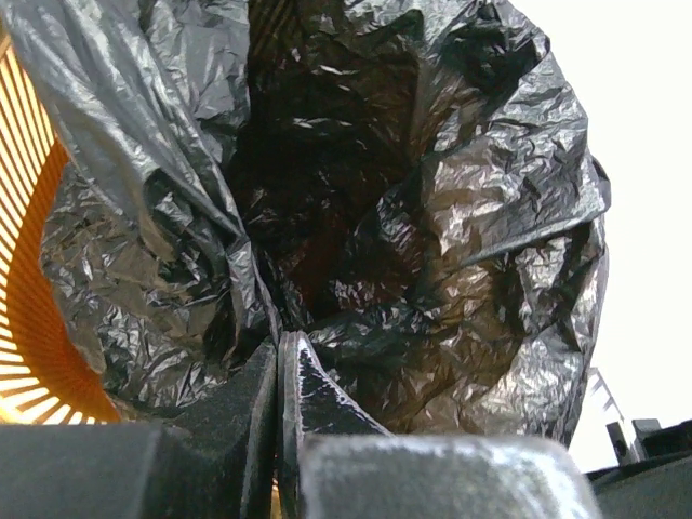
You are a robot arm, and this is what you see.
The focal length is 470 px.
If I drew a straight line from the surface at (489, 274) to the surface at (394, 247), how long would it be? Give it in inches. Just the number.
2.6
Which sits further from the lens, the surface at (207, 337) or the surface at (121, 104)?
surface at (207, 337)
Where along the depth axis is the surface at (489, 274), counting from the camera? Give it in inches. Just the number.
8.6
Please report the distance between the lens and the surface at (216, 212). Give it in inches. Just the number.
5.4
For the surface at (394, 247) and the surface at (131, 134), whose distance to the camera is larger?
surface at (394, 247)
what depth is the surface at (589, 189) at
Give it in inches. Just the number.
8.4
